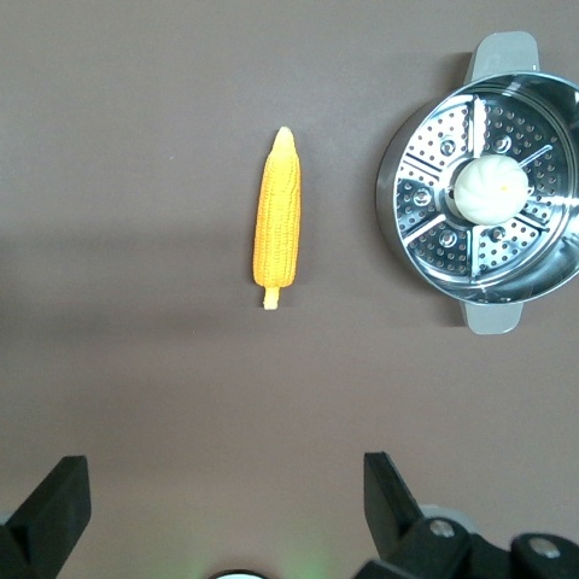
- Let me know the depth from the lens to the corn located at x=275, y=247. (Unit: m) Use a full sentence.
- In this image, the depth of the corn located at x=275, y=247 is roughly 0.529 m.
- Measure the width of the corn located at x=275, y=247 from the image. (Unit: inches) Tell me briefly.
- In reality, the corn located at x=275, y=247 is 1.9 in wide.
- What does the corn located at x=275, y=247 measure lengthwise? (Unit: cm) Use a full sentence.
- Physically, the corn located at x=275, y=247 is about 20.9 cm in length.
